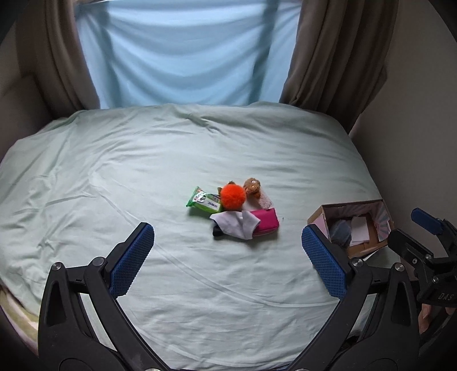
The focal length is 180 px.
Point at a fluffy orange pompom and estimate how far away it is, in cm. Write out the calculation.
Location: (232, 193)
Edge pixels: (232, 183), (232, 210)
Size in pixels = 210 - 183 = 27 px
Physical size ≈ 7.7 cm
Depth = focal length · physical size / size in pixels = 180 · 7.7 / 27 = 51.3 cm
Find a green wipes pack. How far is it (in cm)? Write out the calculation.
Location: (202, 200)
Edge pixels: (191, 196), (221, 209)
Size in pixels = √((221 - 191)² + (209 - 196)²) = 33 px
Physical size ≈ 9.4 cm
Depth = focal length · physical size / size in pixels = 180 · 9.4 / 33 = 51.3 cm
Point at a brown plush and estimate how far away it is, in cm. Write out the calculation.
Location: (251, 186)
Edge pixels: (243, 184), (260, 190)
Size in pixels = √((260 - 243)² + (190 - 184)²) = 18 px
Physical size ≈ 5.4 cm
Depth = focal length · physical size / size in pixels = 180 · 5.4 / 18 = 54.0 cm
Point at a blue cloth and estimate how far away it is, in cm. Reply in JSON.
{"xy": [203, 52], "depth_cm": 78.8}
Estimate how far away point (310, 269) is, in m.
0.421
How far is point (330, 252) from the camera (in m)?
0.075
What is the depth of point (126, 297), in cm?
32.1
